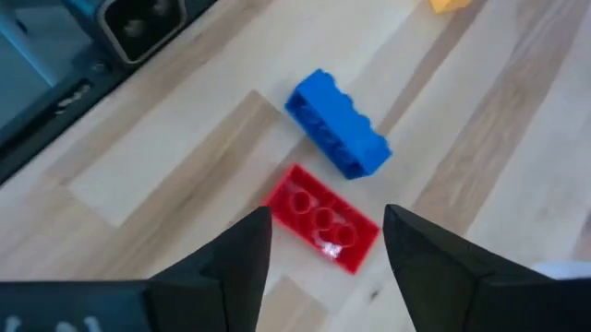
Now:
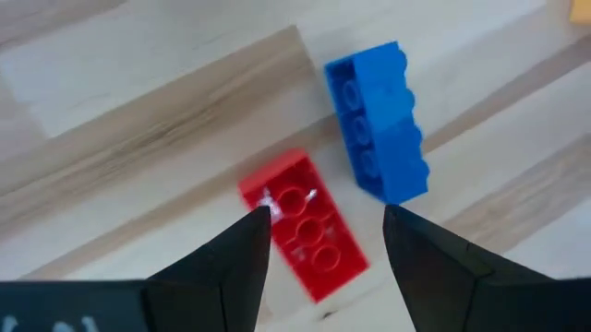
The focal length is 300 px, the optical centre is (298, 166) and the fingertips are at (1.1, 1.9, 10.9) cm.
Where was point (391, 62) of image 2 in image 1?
[323, 82]
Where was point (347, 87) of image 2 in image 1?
[305, 110]
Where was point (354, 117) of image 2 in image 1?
[318, 128]
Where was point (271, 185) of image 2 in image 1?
[281, 193]
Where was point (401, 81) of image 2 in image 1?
[335, 91]
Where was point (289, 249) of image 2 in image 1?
[312, 236]
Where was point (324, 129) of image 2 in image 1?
[304, 150]
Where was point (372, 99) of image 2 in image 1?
[322, 109]
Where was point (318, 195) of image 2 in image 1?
[318, 190]
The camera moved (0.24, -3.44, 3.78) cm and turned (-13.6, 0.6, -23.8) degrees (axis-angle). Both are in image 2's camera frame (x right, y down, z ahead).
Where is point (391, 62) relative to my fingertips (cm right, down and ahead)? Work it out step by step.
In image 1: (323, 82)
Lens distortion: small
With the camera's turn undone = (323, 82) rotated by (13.6, -0.6, 23.8) degrees = (372, 20)
Parallax in y = 20 - 62 = -42 px
Pixels from centre = 20 - 166 = -146 px
Depth = (focal length * move down - pixels from centre * move ahead) / parallax = (300 * (-3.44) - (-146) * 3.78) / (-42) = (-1032 - (-551.88)) / (-42) = -480.12 / (-42) = 11.4 cm
Right of the camera = (x - centre x) * depth / focal length = (391 - 298) * 11.4 / 300 = 3.5 cm
Down from the camera = (y - centre y) * depth / focal length = (62 - 166) * 11.4 / 300 = -4.0 cm
Offset = (right, down, depth) - fingertips = (3.5, -4.0, 11.4) - (1.1, 1.9, 10.9) = (2.4, -5.9, 0.5) cm
Between the fingers? no
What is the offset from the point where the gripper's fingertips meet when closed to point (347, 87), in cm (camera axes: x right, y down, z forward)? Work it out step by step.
In image 1: (305, 110)
Lens distortion: small
With the camera's turn undone = (305, 110) rotated by (13.6, -0.6, 23.8) degrees = (341, 41)
Parallax in y = 41 - 87 = -46 px
Pixels from centre = 41 - 166 = -125 px
Depth = (focal length * move down - pixels from centre * move ahead) / parallax = (300 * (-3.44) - (-125) * 3.78) / (-46) = (-1032 - (-472.5)) / (-46) = -559.5 / (-46) = 12.2 cm
Right of the camera = (x - centre x) * depth / focal length = (347 - 298) * 12.2 / 300 = 2.0 cm
Down from the camera = (y - centre y) * depth / focal length = (87 - 166) * 12.2 / 300 = -3.2 cm
Offset = (right, down, depth) - fingertips = (2.0, -3.2, 12.2) - (1.1, 1.9, 10.9) = (0.9, -5.1, 1.3) cm
Between the fingers? no
